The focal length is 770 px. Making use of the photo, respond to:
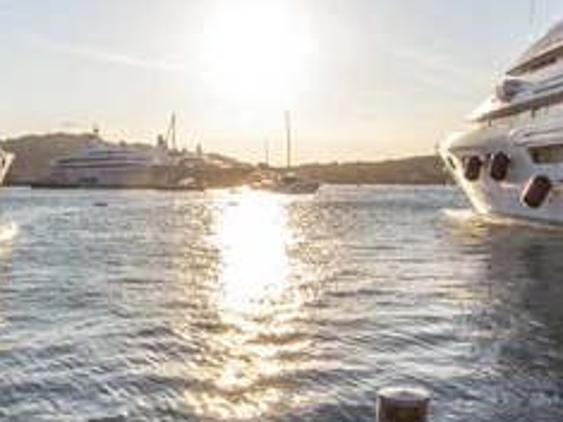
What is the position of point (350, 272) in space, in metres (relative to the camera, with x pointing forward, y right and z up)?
(24.48, 2.12, -1.94)

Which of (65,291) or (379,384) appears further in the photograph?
(65,291)

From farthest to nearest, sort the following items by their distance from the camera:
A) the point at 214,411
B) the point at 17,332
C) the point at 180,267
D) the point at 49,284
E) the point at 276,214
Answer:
the point at 276,214 > the point at 180,267 > the point at 49,284 > the point at 17,332 > the point at 214,411

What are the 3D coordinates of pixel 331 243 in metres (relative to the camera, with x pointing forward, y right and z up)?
(35.45, 2.20, -1.50)

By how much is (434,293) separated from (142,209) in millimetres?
50857

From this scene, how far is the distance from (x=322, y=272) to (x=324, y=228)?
2076cm

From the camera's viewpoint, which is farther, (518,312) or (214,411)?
(518,312)

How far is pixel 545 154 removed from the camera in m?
35.8

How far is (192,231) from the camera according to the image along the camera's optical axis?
4370 cm

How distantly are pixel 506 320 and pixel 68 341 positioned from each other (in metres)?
8.66

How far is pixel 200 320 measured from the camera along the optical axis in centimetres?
1598

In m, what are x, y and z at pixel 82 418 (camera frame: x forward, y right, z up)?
(9.12, -2.42, -2.51)

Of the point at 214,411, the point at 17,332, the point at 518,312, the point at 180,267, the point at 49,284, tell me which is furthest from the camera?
the point at 180,267

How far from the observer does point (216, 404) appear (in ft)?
32.2

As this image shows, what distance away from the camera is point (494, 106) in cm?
4062

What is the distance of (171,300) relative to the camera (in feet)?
60.5

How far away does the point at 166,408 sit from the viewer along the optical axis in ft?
31.5

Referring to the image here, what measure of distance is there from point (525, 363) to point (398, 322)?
367 centimetres

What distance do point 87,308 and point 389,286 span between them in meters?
8.23

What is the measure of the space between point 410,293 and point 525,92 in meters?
20.6

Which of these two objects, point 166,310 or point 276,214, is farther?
point 276,214

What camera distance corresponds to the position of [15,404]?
9545 mm

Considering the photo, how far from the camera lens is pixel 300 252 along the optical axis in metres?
31.0
